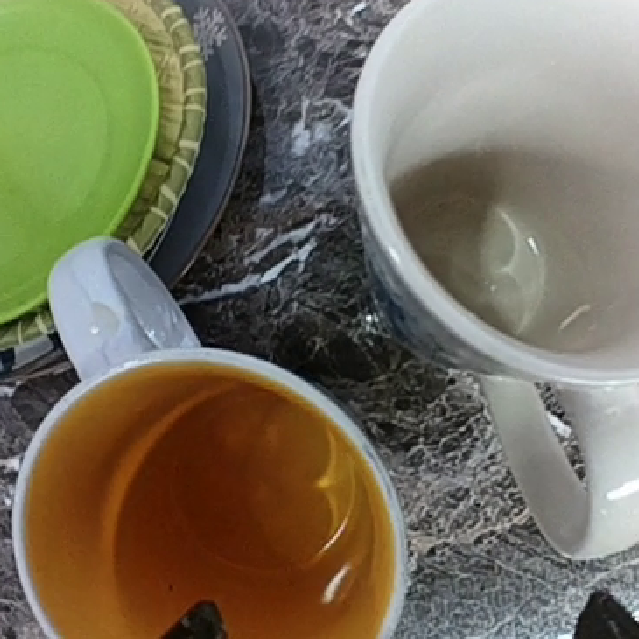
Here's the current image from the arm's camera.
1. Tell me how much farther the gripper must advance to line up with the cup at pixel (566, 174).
13.4 cm
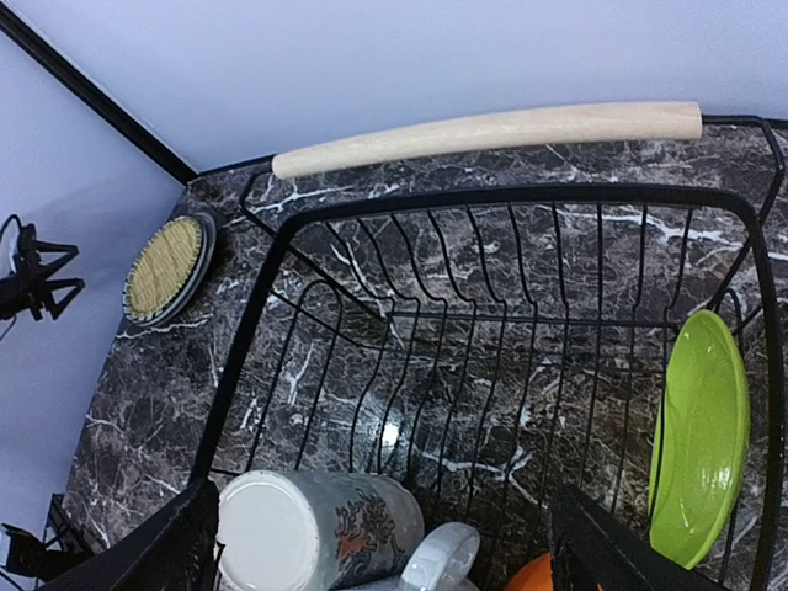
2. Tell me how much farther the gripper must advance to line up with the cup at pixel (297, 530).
5.3 cm
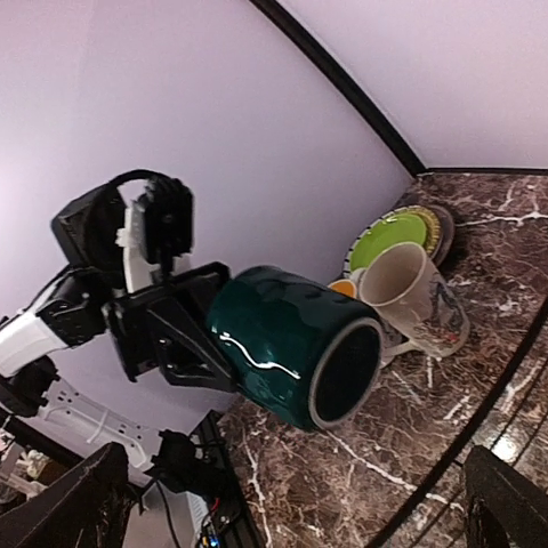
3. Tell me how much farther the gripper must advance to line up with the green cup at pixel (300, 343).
10.0 cm
